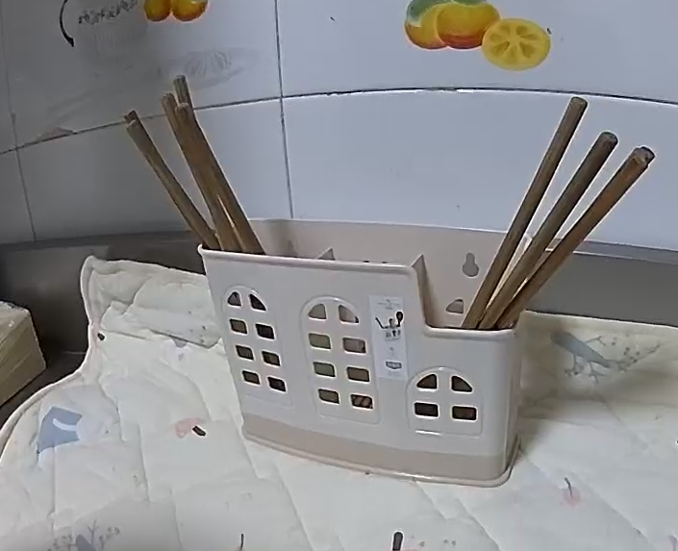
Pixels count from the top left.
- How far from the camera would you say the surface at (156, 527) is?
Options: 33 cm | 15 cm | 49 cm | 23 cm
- 33 cm
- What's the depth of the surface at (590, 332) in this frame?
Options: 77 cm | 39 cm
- 39 cm
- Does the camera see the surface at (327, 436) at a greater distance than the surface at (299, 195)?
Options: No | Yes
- No
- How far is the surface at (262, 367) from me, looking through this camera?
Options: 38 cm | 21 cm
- 38 cm
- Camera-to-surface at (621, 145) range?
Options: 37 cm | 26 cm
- 37 cm
